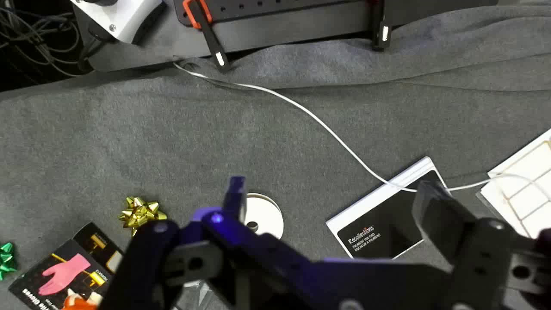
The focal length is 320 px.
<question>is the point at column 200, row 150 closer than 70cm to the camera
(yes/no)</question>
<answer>Yes.</answer>
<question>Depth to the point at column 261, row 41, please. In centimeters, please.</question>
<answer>It's roughly 44.2cm from the lens.</answer>
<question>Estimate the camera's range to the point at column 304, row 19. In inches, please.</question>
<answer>Roughly 17.0in.</answer>
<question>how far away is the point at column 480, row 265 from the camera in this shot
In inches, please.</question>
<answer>Roughly 3.4in from the viewpoint.</answer>
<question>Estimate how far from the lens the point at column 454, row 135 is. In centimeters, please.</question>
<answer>About 50.5cm.</answer>
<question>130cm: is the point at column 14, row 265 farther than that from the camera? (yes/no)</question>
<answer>No.</answer>
